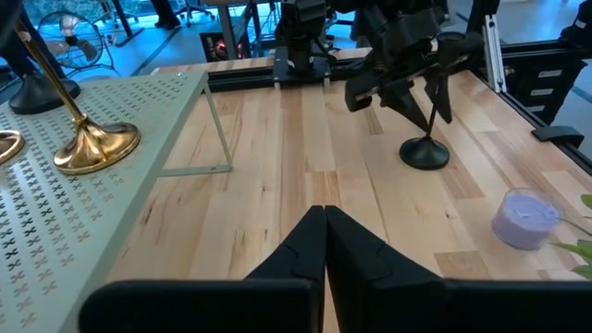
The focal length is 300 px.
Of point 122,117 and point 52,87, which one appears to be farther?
point 52,87

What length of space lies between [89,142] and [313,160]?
0.293m

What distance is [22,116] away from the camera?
316 millimetres

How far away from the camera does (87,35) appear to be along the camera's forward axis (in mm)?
3498

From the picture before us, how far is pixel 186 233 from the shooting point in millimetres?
368

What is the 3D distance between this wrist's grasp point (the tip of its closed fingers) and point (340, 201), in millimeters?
281

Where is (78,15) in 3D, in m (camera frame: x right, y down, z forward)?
(-2.540, -1.787, 3.424)

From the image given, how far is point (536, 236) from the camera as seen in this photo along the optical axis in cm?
29.3

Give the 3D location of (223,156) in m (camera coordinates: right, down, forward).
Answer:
(-0.121, -0.021, 0.487)

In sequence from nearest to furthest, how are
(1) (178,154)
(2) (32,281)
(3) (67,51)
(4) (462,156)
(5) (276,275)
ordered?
1. (5) (276,275)
2. (2) (32,281)
3. (4) (462,156)
4. (1) (178,154)
5. (3) (67,51)

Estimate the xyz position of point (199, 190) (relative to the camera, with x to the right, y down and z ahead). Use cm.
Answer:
(-14.2, 2.9, 43.0)

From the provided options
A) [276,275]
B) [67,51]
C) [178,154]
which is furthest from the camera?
[67,51]

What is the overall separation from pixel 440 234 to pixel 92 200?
0.331 m

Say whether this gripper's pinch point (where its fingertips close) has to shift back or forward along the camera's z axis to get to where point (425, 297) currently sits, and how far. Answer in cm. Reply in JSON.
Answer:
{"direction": "back", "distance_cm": 7.1}

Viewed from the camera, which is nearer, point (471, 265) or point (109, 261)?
point (109, 261)

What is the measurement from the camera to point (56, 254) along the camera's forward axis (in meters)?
0.168

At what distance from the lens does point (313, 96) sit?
24.39 inches

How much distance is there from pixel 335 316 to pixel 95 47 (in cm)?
427.8

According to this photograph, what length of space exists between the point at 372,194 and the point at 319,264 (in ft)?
1.109

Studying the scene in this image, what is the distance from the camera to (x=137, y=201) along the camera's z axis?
0.202m

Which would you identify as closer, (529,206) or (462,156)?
(529,206)

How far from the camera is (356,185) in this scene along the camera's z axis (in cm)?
40.6

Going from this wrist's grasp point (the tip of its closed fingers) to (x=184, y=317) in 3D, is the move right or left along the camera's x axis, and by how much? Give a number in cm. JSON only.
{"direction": "left", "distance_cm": 2.4}

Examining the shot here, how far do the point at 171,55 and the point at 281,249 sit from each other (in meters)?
3.821

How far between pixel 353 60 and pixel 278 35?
0.193m

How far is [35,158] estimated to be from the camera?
250mm

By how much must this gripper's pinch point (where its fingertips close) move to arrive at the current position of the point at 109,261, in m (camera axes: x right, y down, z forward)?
(-0.118, 0.033, 0.061)
